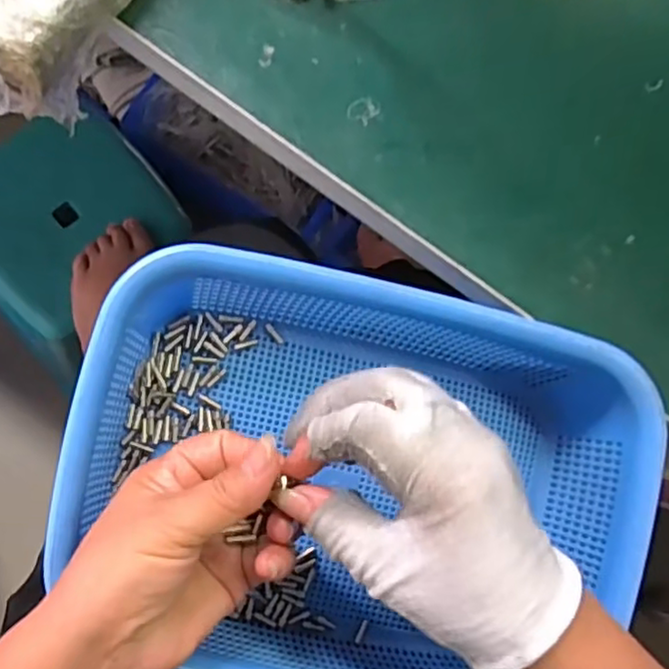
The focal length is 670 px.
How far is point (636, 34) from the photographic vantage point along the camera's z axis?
0.42 meters

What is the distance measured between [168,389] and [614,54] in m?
0.31

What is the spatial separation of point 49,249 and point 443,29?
543 millimetres

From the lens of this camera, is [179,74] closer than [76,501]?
No

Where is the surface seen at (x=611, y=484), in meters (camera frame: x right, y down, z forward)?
(0.142, 0.082, 0.371)

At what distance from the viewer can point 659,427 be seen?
360 millimetres

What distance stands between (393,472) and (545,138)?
23.0 centimetres

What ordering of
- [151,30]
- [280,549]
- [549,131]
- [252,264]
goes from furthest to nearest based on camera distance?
1. [549,131]
2. [151,30]
3. [252,264]
4. [280,549]

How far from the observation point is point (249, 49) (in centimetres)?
37.4

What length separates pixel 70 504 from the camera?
29.3cm

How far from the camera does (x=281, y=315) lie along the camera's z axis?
390mm

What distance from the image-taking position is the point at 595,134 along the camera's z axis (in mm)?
404

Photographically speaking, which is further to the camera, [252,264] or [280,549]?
[252,264]

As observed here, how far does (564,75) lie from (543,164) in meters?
0.05

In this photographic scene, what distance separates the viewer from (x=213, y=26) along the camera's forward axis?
1.224 ft

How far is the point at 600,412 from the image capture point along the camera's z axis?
384mm

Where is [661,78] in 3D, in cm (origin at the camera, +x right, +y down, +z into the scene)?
(17.1, -13.4, 41.9)

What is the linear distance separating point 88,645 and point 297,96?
0.29 meters

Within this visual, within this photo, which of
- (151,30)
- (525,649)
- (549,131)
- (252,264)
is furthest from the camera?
(549,131)

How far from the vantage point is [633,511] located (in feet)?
1.18

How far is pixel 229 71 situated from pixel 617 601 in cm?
34.0

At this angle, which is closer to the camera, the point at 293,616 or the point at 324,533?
the point at 324,533

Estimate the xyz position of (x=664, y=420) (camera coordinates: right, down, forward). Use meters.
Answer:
(0.159, 0.046, 0.360)
